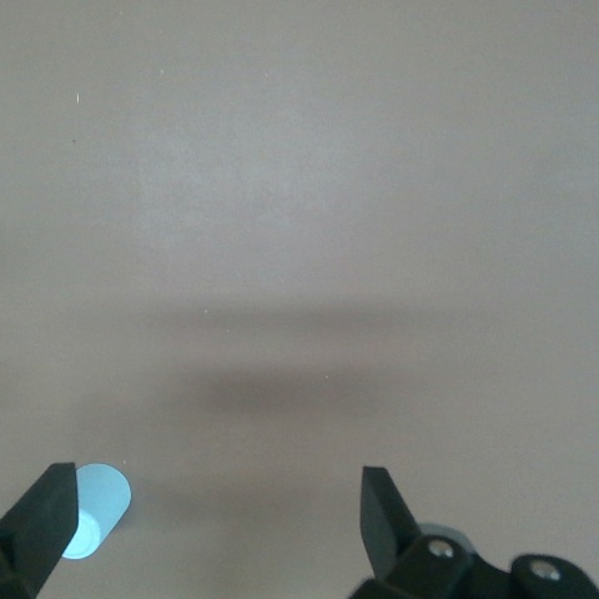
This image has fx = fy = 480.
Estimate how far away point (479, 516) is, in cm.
57.3
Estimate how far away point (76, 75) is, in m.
0.500
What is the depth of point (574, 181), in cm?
51.6
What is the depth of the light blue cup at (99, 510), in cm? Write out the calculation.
Real span ≈ 9.7 cm
Endpoints: (92, 552), (107, 464)
Span in pixels = sqrt((107 - 92)^2 + (552 - 464)^2) = 89 px
Depth = focal length * real span / span in pixels = 480 * 9.7 / 89 = 52.3 cm
